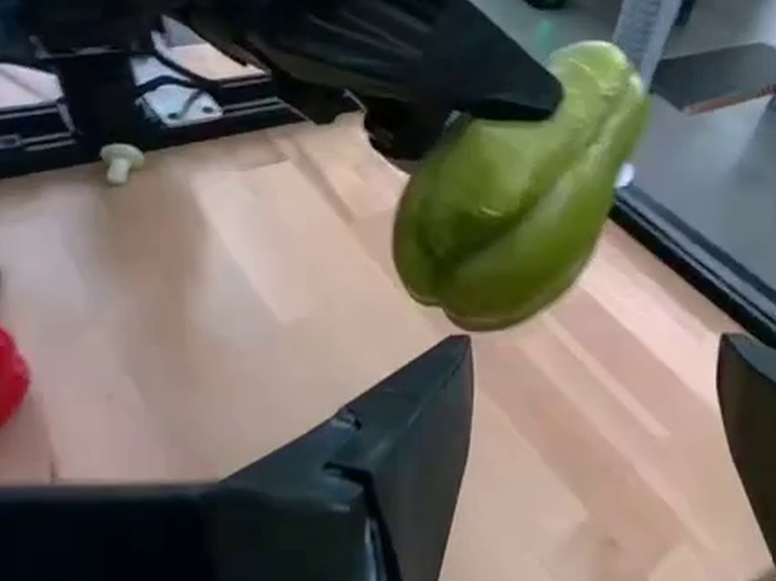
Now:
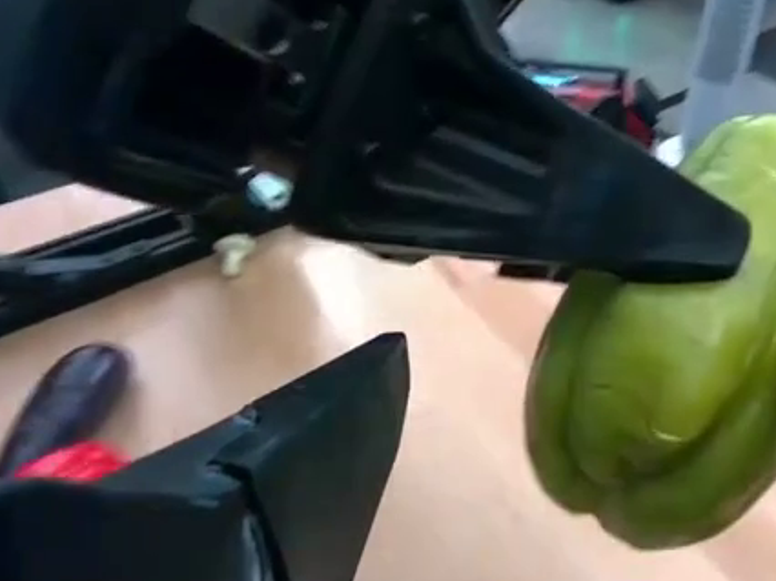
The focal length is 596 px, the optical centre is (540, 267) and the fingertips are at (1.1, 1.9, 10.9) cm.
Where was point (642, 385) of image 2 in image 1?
[477, 179]
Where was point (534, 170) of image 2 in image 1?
[424, 29]
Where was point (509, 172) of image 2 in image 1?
[406, 27]
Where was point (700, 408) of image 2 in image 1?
[513, 195]
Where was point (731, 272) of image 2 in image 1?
[544, 116]
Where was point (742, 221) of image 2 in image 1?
[556, 82]
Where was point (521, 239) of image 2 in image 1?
[405, 72]
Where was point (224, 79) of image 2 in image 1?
out of view
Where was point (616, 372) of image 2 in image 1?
[461, 172]
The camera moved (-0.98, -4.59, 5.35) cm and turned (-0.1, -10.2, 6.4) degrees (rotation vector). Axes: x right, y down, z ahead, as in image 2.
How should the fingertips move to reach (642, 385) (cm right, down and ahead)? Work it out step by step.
In image 1: (477, 179)
Lens distortion: small
Without the rotation = (477, 179) rotated by (0.1, 10.2, -6.4) degrees = (574, 180)
Shift in y = 180 - 385 = -205 px
Pixels from centre = 180 - 267 = -87 px
Depth = (focal length * move down - pixels from centre * move ahead) / shift = (596 * (-4.59) - (-87) * 5.35) / (-205) = (-2735.64 - (-465.45)) / (-205) = -2270.19 / (-205) = 11.1 cm
Right of the camera = (x - centre x) * depth / focal length = (642 - 540) * 11.1 / 596 = 1.9 cm
Down from the camera = (y - centre y) * depth / focal length = (385 - 267) * 11.1 / 596 = 2.2 cm
From the fingertips = (right, down, depth) - fingertips = (1.9, 2.2, 11.1) - (1.1, 1.9, 10.9) = (0.8, 0.3, 0.2) cm
If I closed now, would that point be between the fingertips? yes
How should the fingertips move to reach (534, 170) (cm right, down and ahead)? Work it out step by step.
In image 1: (424, 29)
Lens distortion: small
Without the rotation = (424, 29) rotated by (0.1, 10.2, -6.4) degrees = (506, 41)
Shift in y = 41 - 170 = -129 px
Pixels from centre = 41 - 267 = -226 px
Depth = (focal length * move down - pixels from centre * move ahead) / shift = (596 * (-4.59) - (-226) * 5.35) / (-129) = (-2735.64 - (-1209.1)) / (-129) = -1526.54 / (-129) = 11.8 cm
Right of the camera = (x - centre x) * depth / focal length = (534 - 540) * 11.8 / 596 = -0.1 cm
Down from the camera = (y - centre y) * depth / focal length = (170 - 267) * 11.8 / 596 = -1.9 cm
From the fingertips = (right, down, depth) - fingertips = (-0.1, -1.9, 11.8) - (1.1, 1.9, 10.9) = (-1.2, -3.8, 0.9) cm
If I closed now, would that point be between the fingertips? no
